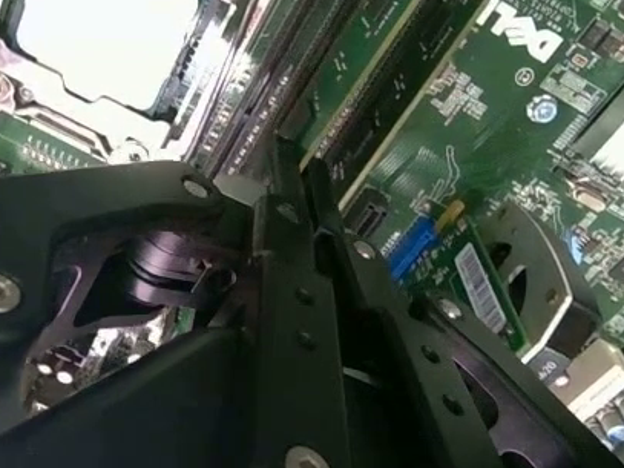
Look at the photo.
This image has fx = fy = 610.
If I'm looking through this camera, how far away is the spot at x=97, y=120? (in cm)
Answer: 18
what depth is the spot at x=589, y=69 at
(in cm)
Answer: 17
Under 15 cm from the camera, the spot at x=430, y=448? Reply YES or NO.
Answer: YES.
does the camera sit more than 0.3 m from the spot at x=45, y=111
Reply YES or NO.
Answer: NO.
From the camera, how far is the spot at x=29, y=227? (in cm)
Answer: 8
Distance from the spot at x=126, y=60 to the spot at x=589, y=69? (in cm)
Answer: 13
